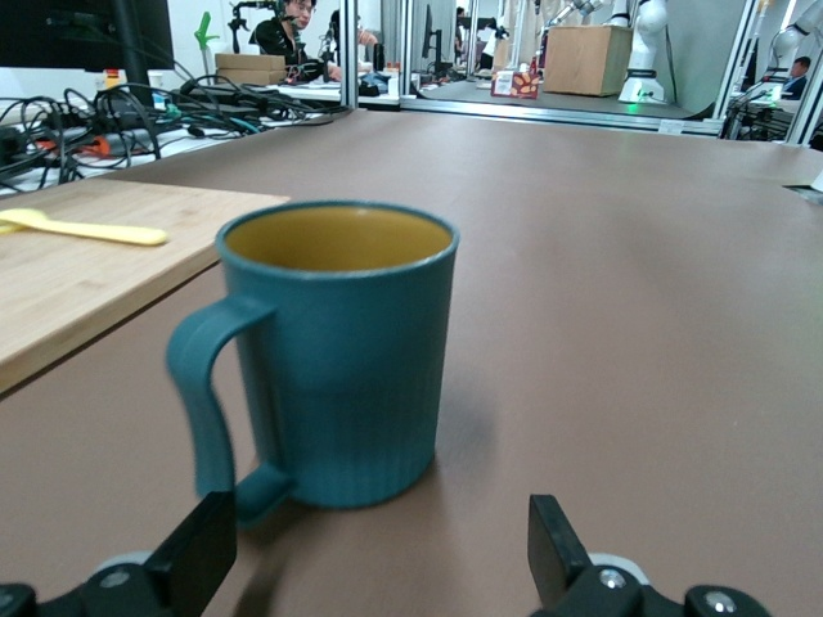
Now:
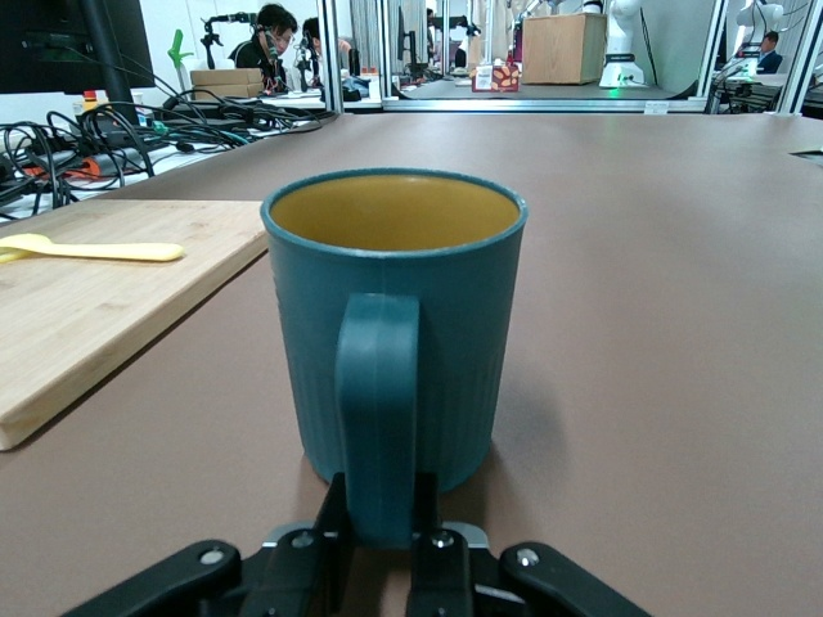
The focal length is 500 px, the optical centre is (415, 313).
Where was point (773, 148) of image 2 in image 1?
[770, 179]
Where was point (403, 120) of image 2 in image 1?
[415, 119]
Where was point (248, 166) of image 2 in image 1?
[252, 156]
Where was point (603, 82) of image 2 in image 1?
[623, 97]
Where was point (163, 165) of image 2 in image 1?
[172, 148]
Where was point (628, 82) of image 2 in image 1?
[647, 99]
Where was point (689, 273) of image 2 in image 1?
[640, 297]
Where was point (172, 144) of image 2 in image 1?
[184, 128]
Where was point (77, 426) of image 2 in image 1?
[42, 390]
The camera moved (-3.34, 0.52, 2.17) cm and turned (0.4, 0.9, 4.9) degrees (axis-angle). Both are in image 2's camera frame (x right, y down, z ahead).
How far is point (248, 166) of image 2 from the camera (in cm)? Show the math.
Same point in image 1: (252, 156)
Lens distortion: small
With the camera's turn undone = (252, 156) rotated by (-0.4, -0.9, -4.9) degrees = (231, 174)
Parallax in x = 231 - 248 = -17 px
Pixels from centre = 231 - 415 = -184 px
Depth = (focal length × move right - pixels from centre × move ahead) / parallax = (500 × (-3.34) - (-184) × 2.17) / (-17) = (-1670 - (-399.28)) / (-17) = -1270.72 / (-17) = 74.7 cm
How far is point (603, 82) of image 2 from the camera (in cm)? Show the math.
Same point in image 1: (623, 97)
Lens distortion: small
With the camera's turn undone = (623, 97) rotated by (-0.4, -0.9, -4.9) degrees = (594, 86)
Parallax in x = 594 - 603 = -9 px, too small to triangulate
Estimated depth ≈ 248.0 cm
